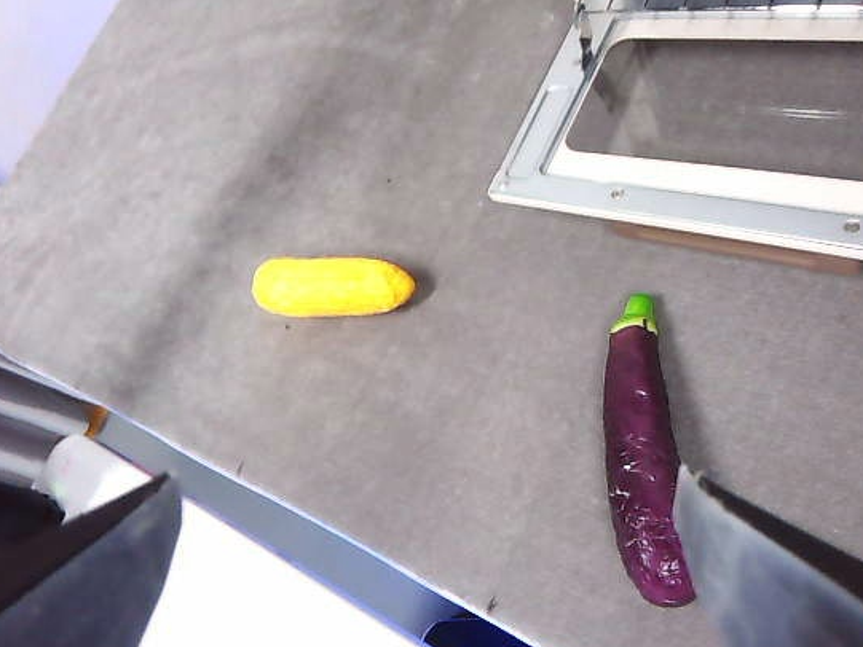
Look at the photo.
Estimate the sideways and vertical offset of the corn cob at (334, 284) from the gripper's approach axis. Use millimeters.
Left: 71 millimeters and down: 62 millimeters
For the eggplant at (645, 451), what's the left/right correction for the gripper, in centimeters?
Right: 10.1 centimeters
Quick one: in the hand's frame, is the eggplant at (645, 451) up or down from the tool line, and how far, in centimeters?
Down: 10.1 centimeters
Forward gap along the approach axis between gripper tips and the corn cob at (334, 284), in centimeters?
36.9 centimeters
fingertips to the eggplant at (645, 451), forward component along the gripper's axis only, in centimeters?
20.6 centimeters
